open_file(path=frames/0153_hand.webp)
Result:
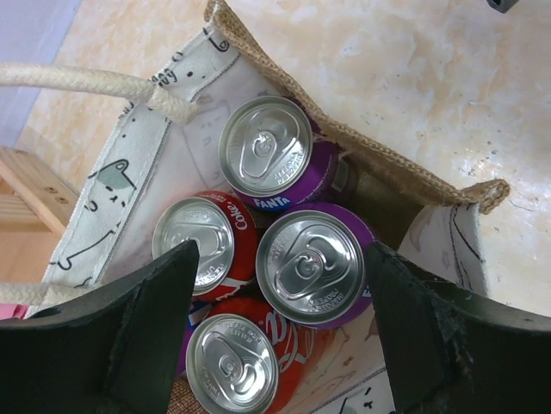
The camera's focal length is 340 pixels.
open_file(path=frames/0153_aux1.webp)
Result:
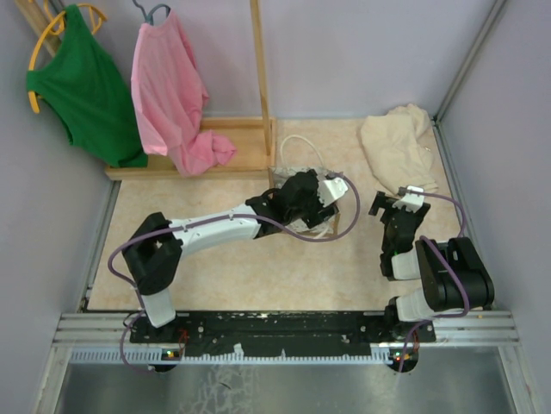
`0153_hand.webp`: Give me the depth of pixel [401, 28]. ~10.5 inches.
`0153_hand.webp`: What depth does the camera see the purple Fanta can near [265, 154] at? ~6.8 inches.
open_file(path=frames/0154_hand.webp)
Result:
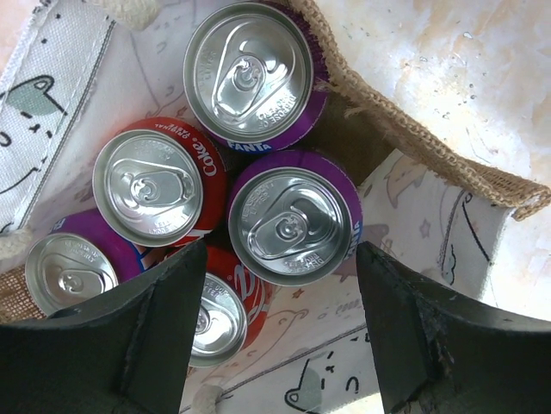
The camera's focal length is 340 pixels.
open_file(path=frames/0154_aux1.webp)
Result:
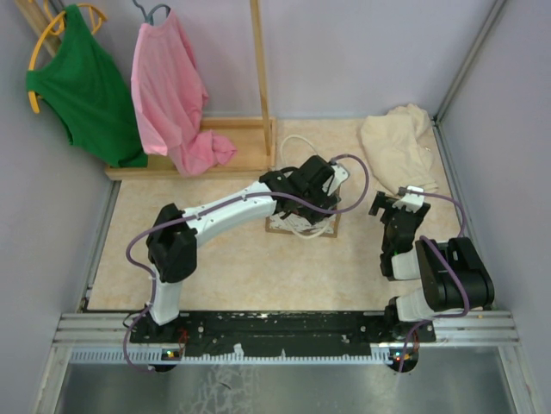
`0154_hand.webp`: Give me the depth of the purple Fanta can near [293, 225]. ~5.7 inches.
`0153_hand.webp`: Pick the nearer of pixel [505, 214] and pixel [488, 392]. Pixel [488, 392].
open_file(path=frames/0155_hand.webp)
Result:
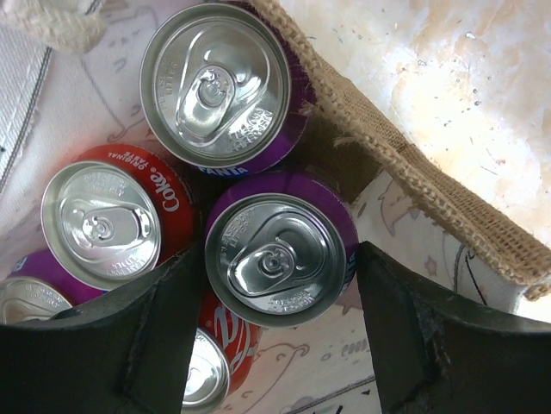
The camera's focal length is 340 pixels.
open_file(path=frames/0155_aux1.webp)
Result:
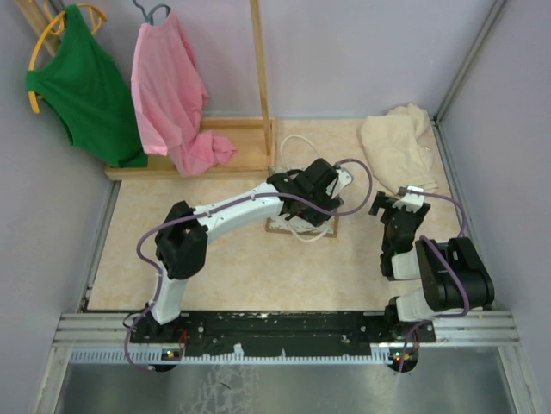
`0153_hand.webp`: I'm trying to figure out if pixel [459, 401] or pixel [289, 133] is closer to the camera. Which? Pixel [459, 401].
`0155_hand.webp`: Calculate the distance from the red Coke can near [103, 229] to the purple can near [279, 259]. ~2.8 inches.
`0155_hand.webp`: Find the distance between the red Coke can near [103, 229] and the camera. ~5.2 inches.
